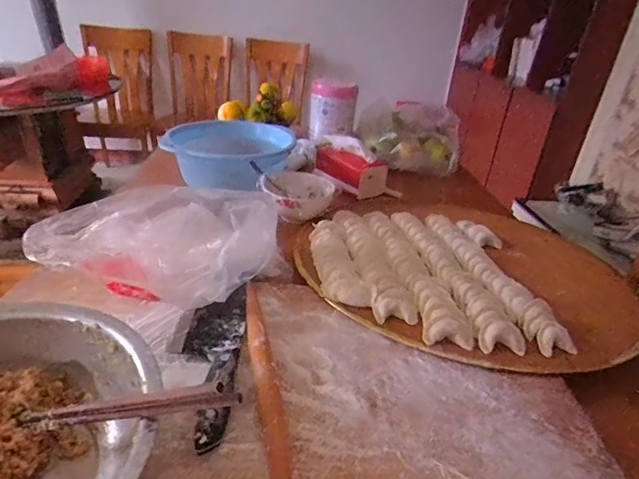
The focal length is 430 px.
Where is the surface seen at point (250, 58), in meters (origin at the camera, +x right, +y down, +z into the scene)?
(-0.370, -0.972, 2.289)

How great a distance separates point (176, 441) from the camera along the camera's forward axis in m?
0.37

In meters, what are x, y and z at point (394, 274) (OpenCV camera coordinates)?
(0.109, 0.050, 0.618)

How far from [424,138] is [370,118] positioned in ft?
0.74

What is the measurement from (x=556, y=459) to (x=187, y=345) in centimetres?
38.3

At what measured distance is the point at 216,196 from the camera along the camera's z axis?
1.925ft

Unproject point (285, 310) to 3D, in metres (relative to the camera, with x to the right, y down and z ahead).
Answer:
(-0.044, 0.093, 0.555)

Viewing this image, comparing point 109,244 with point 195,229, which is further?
point 195,229

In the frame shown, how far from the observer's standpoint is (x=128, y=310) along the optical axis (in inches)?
20.91

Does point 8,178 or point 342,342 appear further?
point 8,178

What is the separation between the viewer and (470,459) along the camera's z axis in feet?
1.26

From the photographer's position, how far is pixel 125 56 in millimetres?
2369

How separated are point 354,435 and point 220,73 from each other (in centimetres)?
233.1

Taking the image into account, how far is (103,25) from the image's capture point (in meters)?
2.27

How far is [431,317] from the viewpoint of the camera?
521 mm

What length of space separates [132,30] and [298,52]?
93.1 centimetres

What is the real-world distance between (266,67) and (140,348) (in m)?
2.16

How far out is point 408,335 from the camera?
1.700 feet

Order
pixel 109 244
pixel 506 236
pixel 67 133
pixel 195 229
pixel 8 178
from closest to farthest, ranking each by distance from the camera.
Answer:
pixel 109 244 → pixel 195 229 → pixel 506 236 → pixel 8 178 → pixel 67 133

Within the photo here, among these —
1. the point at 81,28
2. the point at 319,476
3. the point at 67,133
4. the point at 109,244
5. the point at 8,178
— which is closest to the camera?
the point at 319,476

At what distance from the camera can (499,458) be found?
15.31 inches

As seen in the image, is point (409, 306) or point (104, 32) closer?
point (409, 306)

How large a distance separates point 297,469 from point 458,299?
1.062 ft
